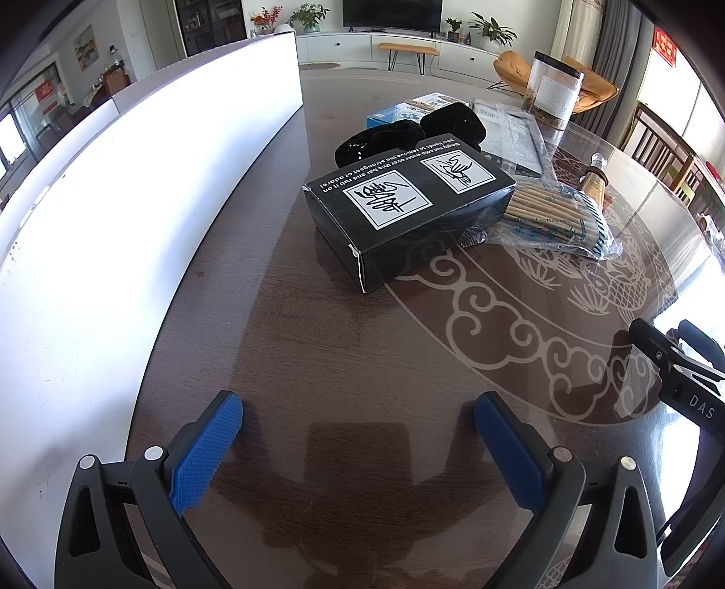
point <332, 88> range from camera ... 295mm
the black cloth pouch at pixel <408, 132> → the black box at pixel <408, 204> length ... 63mm
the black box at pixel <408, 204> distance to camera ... 118mm
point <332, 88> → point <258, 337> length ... 368mm
